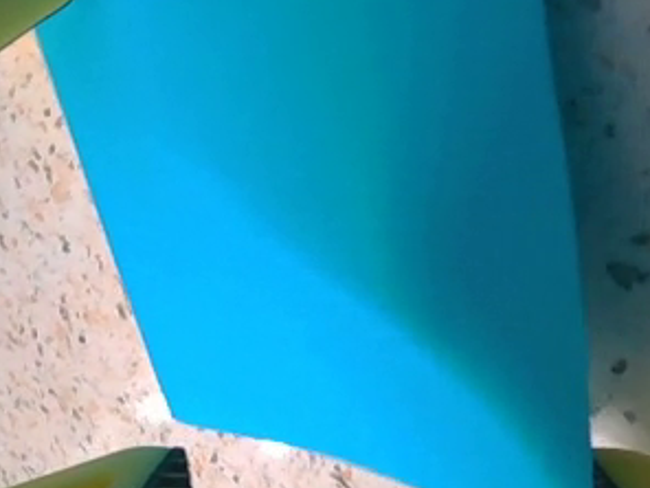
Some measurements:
Measured from the camera, the surface at [387, 231] is 0.11 m away.
Behind the surface at [279, 40], at a greater camera distance, sits the surface at [45, 462], by 0.11 m.
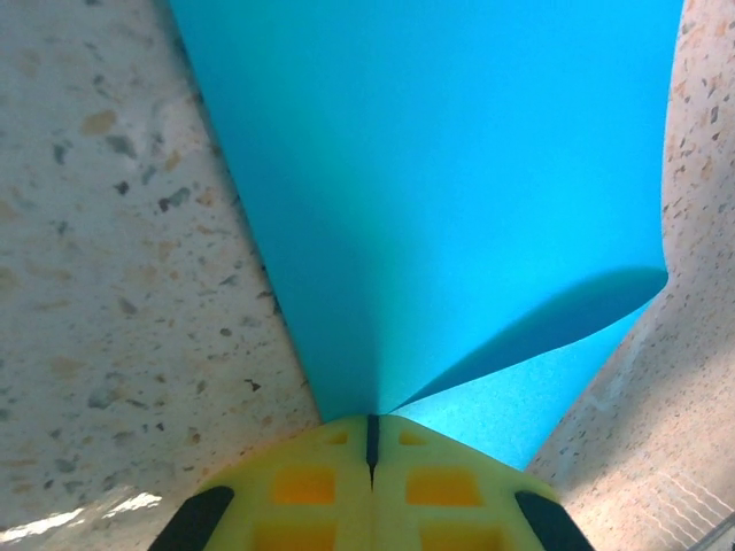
Measured from the camera, the surface at [250, 406] is 0.08 m away.
Behind the surface at [356, 265], at a greater camera distance, sits the surface at [614, 361], by 0.07 m.
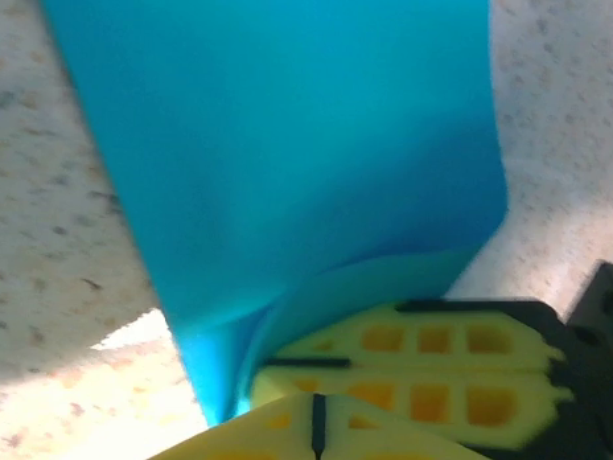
Measured from the camera, the surface at [161, 268] is 0.10 m away.
Behind the surface at [603, 345], at a greater camera distance, sits the surface at [510, 142], by 0.04 m.
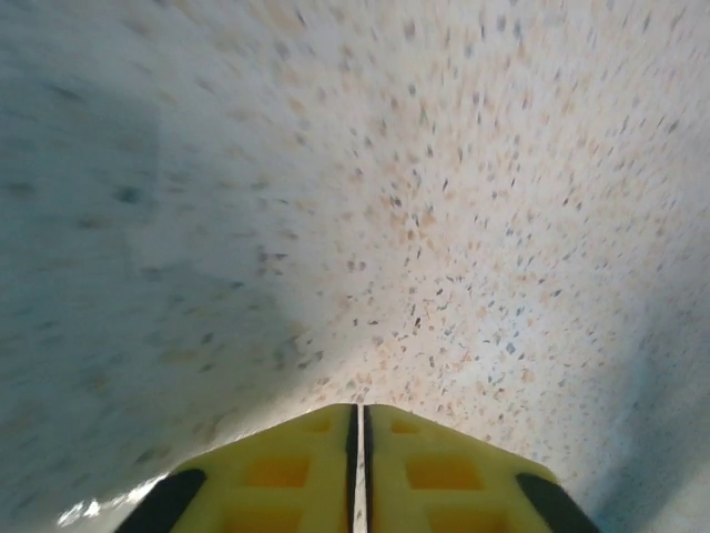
Measured from the camera, the surface at [341, 271] is 0.10 m away.
Behind the surface at [40, 119], at a greater camera distance, sits the surface at [622, 126], by 0.09 m.
